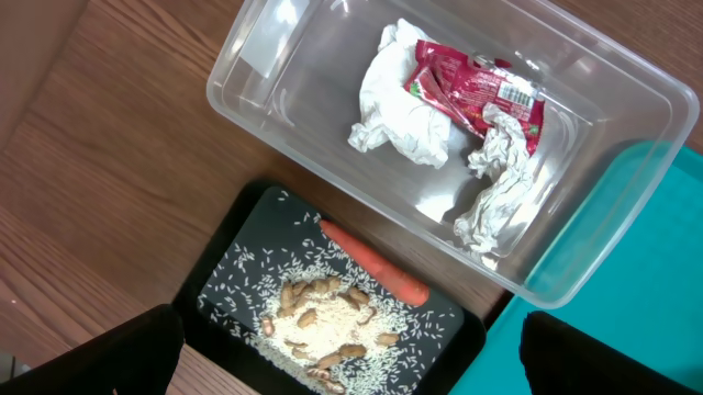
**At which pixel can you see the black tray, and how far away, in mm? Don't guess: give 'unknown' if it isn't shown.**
(x=237, y=237), 377 millimeters

